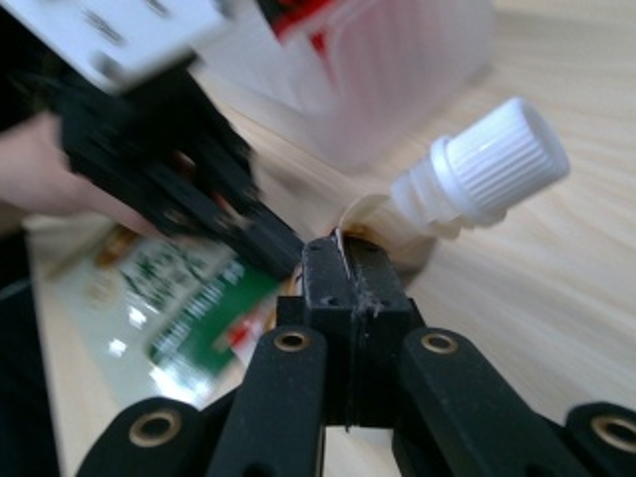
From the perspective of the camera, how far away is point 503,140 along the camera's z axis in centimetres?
8.1

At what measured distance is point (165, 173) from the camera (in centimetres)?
19.5

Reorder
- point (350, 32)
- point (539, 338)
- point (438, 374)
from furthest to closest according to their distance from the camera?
point (350, 32)
point (539, 338)
point (438, 374)

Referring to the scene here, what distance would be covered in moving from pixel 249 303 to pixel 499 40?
0.24 metres

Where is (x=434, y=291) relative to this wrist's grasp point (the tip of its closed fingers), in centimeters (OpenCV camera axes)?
(4.8, 1.7, 8.2)

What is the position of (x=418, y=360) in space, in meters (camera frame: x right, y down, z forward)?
(0.015, 0.018, 0.066)

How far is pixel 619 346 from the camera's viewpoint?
154 millimetres

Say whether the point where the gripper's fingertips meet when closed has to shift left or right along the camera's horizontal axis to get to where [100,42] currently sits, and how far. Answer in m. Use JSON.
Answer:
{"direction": "left", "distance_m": 0.081}

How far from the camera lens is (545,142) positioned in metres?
0.08

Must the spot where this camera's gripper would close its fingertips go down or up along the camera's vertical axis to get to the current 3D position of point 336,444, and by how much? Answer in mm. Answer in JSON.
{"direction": "down", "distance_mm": 73}

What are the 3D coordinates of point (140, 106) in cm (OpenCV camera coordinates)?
(-7.8, -5.8, 18.5)

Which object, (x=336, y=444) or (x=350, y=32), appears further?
(x=350, y=32)

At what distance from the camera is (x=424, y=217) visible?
0.307 feet

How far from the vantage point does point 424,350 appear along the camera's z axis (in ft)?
0.22

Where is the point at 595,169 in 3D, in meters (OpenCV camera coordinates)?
(0.127, -0.032, 0.204)

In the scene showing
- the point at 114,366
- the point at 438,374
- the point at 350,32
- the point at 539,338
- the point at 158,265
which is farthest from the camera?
the point at 158,265

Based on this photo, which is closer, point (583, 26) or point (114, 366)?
point (114, 366)

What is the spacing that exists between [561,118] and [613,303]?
113 millimetres

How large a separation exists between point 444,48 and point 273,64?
97mm

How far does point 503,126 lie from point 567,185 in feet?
0.48

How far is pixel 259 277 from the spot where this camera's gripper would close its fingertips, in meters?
0.12

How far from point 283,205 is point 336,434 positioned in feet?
0.47

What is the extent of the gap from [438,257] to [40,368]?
332mm

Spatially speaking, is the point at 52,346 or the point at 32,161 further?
the point at 52,346

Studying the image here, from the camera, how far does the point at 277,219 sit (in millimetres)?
209

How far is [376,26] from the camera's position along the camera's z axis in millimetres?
206

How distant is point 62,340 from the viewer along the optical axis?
0.27 m
